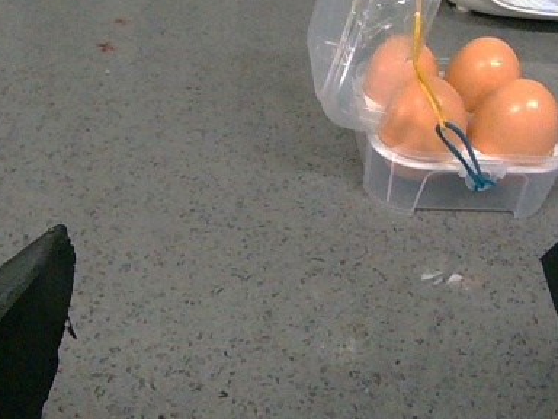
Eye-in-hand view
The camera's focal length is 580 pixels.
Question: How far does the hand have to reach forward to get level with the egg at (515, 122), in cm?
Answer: About 15 cm along the axis.

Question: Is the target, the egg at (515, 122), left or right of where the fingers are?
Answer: Hmm, right.

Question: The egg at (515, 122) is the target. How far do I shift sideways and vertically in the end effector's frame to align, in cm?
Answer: Move 11 cm right and 6 cm down.

